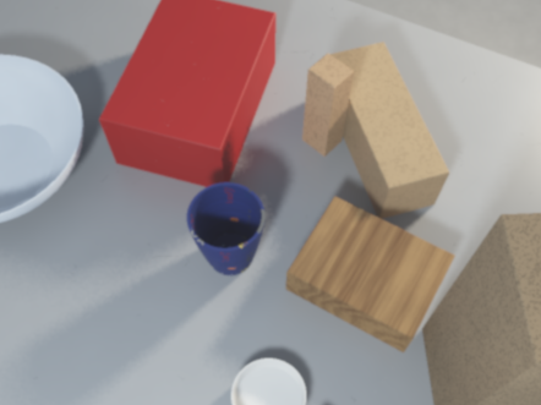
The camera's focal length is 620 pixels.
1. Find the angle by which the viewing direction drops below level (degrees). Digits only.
60
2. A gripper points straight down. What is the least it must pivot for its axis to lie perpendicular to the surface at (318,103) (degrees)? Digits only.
90
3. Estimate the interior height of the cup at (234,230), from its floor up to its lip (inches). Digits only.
2.6
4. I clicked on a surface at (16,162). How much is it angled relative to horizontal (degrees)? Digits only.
0
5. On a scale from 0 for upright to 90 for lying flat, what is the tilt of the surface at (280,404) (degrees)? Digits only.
90
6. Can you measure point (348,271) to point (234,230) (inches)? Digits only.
4.4
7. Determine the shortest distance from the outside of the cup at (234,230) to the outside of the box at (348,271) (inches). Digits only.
1.2
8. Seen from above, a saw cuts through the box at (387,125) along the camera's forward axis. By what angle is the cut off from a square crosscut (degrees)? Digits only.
73
